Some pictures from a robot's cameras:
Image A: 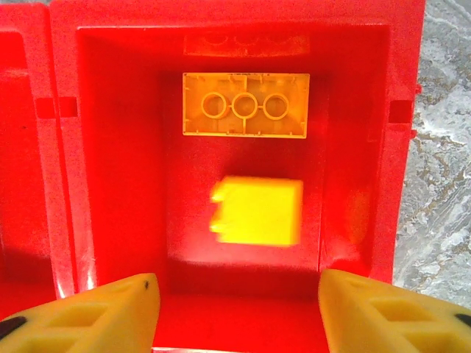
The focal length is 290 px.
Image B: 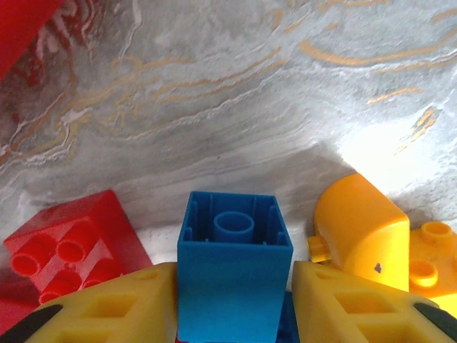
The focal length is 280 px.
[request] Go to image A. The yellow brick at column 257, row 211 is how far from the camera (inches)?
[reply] 5.8
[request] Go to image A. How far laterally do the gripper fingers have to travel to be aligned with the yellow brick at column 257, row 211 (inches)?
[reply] 0.4 right
